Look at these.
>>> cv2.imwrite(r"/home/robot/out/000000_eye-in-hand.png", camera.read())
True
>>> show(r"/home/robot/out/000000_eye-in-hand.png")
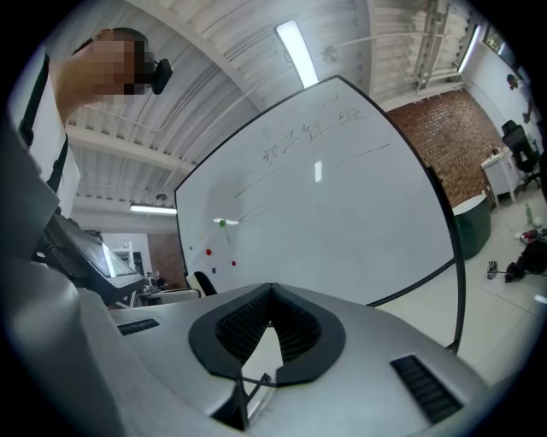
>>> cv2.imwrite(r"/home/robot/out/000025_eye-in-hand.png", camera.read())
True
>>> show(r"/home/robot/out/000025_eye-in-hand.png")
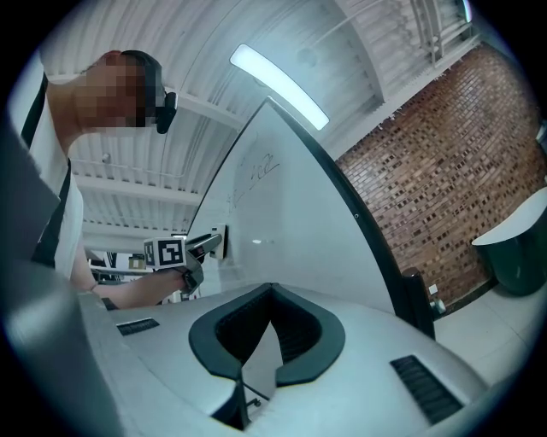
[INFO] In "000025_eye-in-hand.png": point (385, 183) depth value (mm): 1302
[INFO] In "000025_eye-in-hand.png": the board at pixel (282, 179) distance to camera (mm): 247
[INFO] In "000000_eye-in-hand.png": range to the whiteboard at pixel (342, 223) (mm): 367
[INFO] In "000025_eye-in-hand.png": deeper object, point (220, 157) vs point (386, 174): point (220, 157)
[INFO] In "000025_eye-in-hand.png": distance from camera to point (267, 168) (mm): 286
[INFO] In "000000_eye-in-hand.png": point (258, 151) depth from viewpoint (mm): 523
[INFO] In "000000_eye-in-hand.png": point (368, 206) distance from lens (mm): 335
